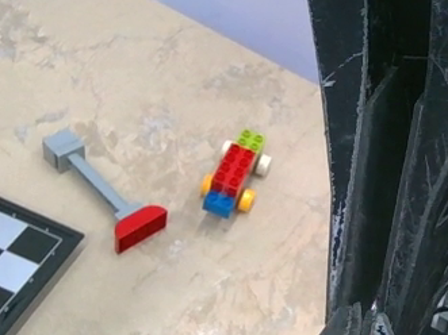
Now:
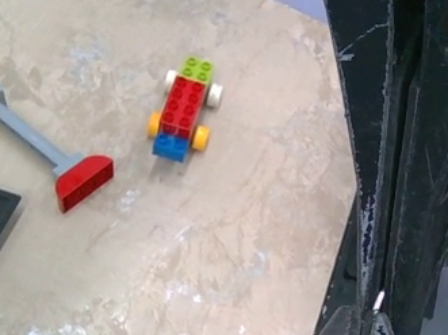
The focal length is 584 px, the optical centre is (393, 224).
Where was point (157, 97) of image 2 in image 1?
[213, 163]
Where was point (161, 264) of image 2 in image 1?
[197, 307]
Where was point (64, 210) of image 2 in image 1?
[119, 250]
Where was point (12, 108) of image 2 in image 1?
[89, 162]
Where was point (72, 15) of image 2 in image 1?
[150, 91]
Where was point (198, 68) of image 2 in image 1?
[251, 139]
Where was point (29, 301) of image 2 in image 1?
[76, 328]
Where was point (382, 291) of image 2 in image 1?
moved
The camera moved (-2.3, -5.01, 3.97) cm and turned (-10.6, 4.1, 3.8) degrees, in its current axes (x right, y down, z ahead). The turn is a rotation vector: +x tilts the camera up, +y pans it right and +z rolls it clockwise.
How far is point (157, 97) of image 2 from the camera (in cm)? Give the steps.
Same point in image 1: (213, 163)
Lens distortion: small
Without the rotation = (213, 163) rotated by (10.6, -4.1, -3.8) degrees = (151, 62)
Shift in y = 62 - 97 = -35 px
Pixels from centre = 62 - 224 = -162 px
Depth = (focal length × move down - pixels from centre × move ahead) / shift = (584 × (-5.01) - (-162) × 3.97) / (-35) = (-2925.84 - (-643.14)) / (-35) = -2282.7 / (-35) = 65.2 cm
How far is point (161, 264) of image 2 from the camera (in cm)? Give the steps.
Same point in image 1: (197, 307)
Lens distortion: small
Without the rotation = (197, 307) rotated by (10.6, -4.1, -3.8) degrees = (154, 214)
Shift in y = 214 - 264 = -50 px
Pixels from centre = 214 - 224 = -10 px
Depth = (focal length × move down - pixels from centre × move ahead) / shift = (584 × (-5.01) - (-10) × 3.97) / (-50) = (-2925.84 - (-39.7)) / (-50) = -2886.14 / (-50) = 57.7 cm
